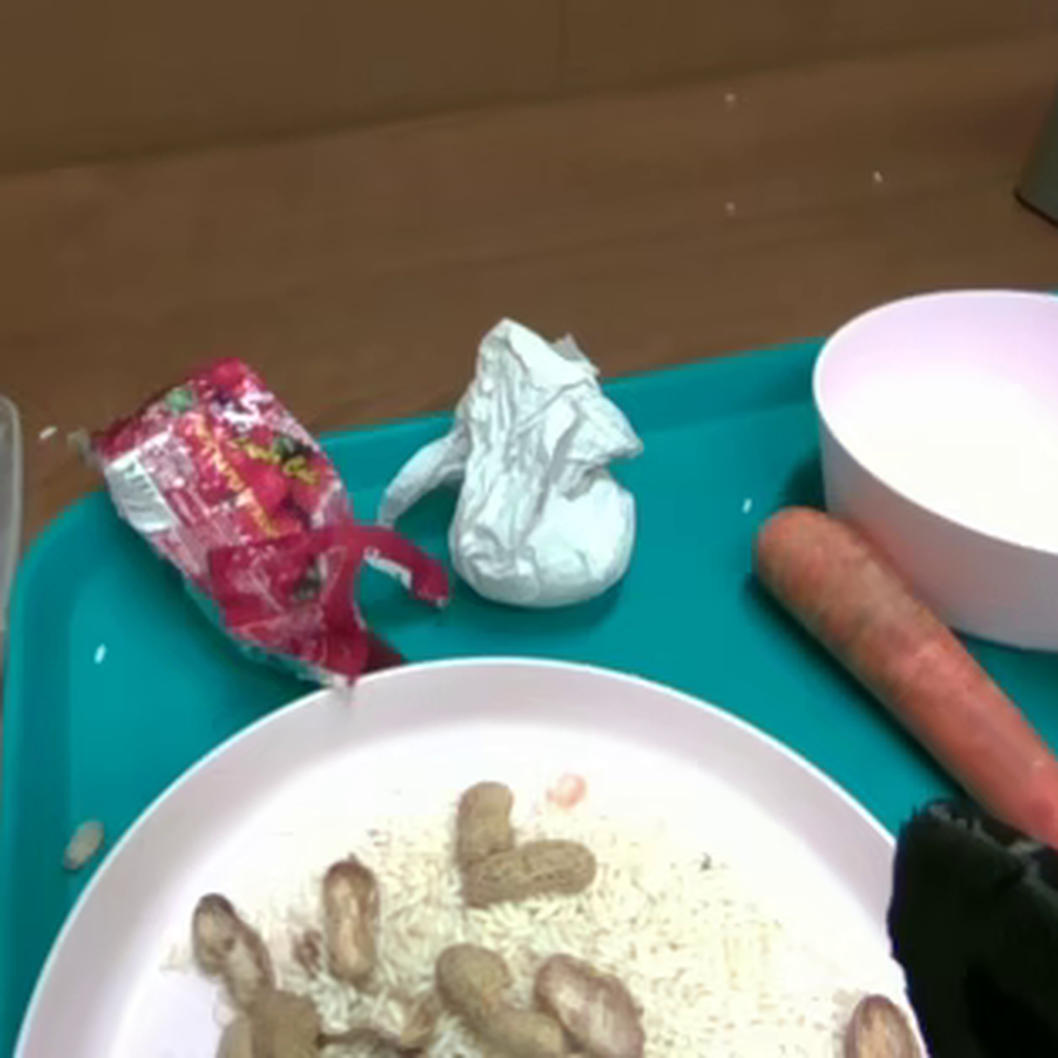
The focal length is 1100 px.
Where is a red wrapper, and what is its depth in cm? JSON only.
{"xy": [220, 473], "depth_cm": 32.4}
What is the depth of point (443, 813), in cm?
25.7
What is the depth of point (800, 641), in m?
0.294
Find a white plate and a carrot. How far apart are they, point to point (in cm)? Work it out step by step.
White plate: pixel (490, 719), depth ≈ 27.1 cm
Carrot: pixel (827, 574), depth ≈ 28.0 cm
Gap in the image plane ≈ 9.4 cm
Depth gap = 28.0 - 27.1 = 0.9 cm
Straight-line distance = √(gap in the image plane² + depth gap²) = √(9.4² + 0.9²) = 9.4 cm
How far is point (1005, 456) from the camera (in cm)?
32.4
